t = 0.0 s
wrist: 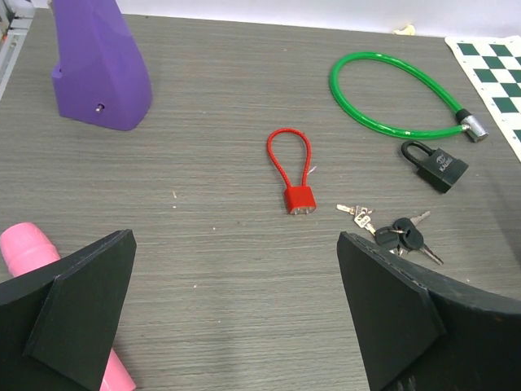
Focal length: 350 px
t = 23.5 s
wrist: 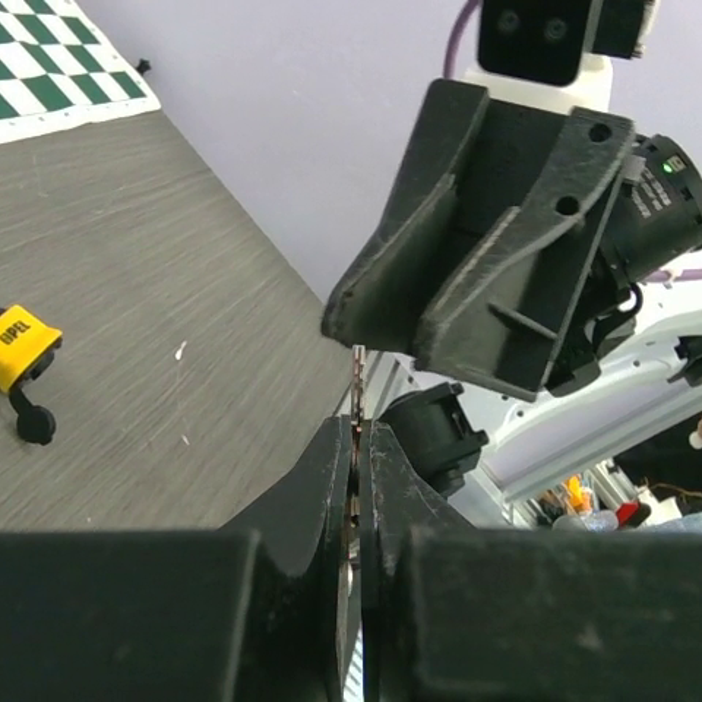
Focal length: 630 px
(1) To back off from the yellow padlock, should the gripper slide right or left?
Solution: Right
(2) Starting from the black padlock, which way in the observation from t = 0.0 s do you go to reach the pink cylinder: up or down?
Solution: Down
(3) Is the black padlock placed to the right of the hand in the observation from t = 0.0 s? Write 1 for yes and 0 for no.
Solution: 1
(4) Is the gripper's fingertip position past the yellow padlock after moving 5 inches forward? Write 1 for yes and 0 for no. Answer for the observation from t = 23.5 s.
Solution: 0
